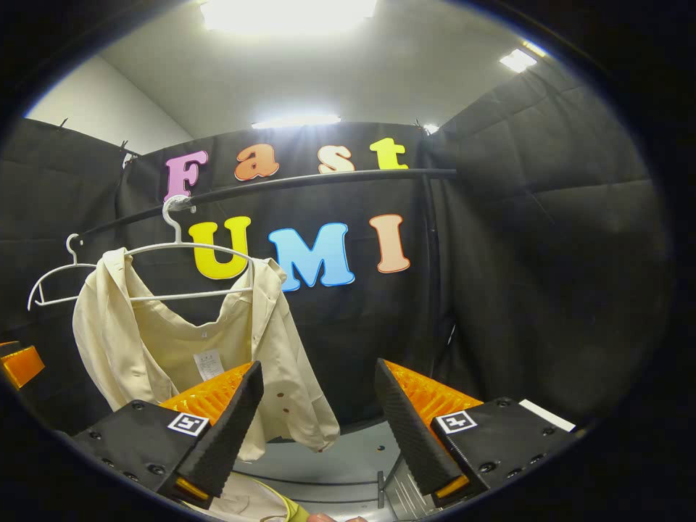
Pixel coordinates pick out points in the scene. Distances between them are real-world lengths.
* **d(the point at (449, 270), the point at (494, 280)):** 279 mm.
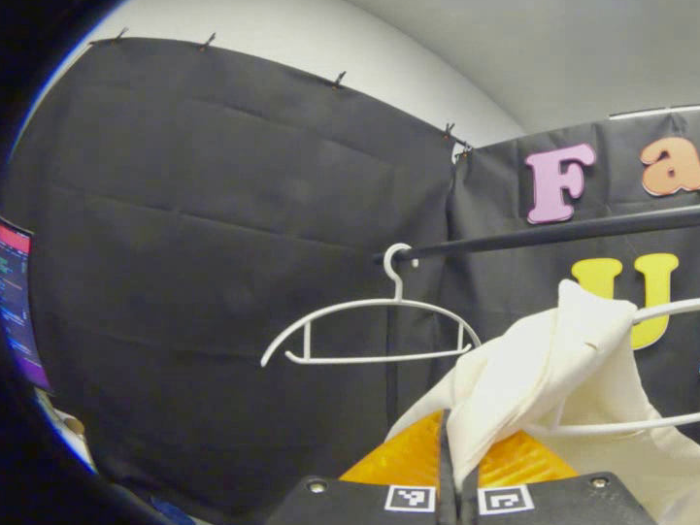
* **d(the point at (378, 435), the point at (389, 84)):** 1981 mm.
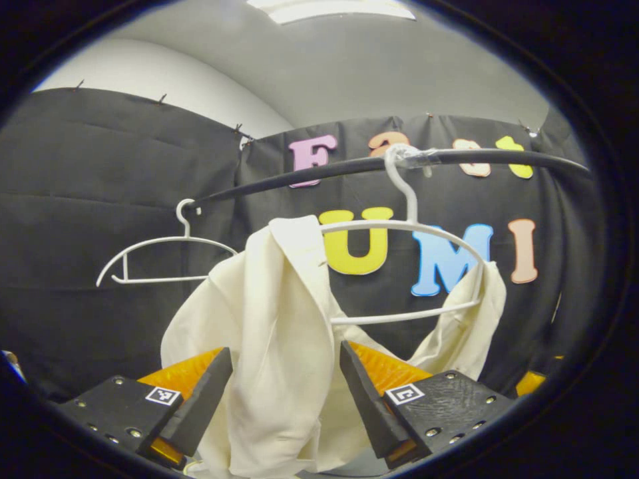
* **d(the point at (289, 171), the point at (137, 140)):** 879 mm.
